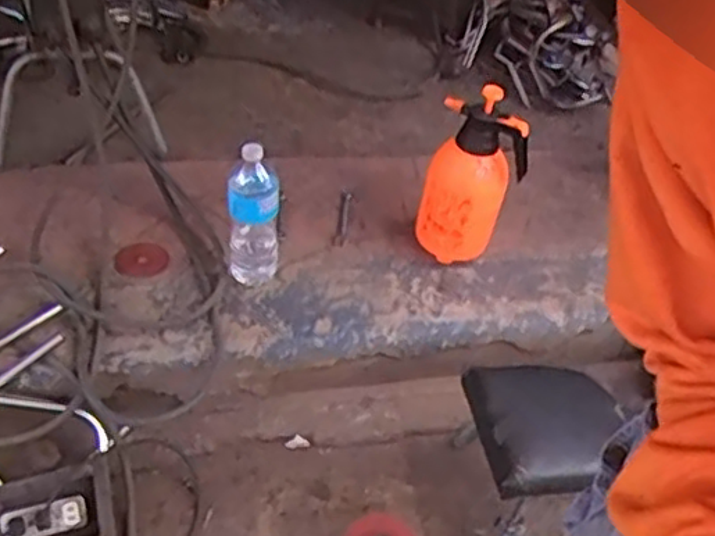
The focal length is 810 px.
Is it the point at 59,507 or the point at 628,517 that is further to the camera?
the point at 59,507

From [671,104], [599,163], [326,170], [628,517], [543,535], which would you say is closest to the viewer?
[671,104]

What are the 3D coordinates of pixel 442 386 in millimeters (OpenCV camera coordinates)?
(142, 198, 1359)

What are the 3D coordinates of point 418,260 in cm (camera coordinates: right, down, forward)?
(10.5, -1.3, 138.9)

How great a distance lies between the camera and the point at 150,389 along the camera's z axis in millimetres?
1205

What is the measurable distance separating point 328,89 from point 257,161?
705 millimetres

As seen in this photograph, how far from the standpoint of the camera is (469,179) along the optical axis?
1295 mm

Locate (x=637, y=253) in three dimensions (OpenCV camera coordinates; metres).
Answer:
(0.114, -0.006, 0.329)

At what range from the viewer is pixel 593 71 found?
201.2 centimetres

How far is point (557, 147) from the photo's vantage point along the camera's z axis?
71.52 inches

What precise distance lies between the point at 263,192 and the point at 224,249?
0.610 feet

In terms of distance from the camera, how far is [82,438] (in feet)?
3.896

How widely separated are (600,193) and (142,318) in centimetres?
91.5

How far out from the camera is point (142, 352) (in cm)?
120.4

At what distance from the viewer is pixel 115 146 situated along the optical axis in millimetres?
1522

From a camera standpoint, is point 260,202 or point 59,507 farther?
point 260,202

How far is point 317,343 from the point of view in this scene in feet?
4.125

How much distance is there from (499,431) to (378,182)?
63.7cm

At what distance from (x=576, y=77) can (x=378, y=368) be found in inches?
38.73

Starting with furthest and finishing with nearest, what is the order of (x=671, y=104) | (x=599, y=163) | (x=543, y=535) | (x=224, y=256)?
(x=599, y=163), (x=224, y=256), (x=543, y=535), (x=671, y=104)

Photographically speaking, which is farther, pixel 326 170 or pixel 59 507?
pixel 326 170

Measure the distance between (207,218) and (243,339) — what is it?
0.945 ft

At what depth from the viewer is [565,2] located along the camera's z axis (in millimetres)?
1849
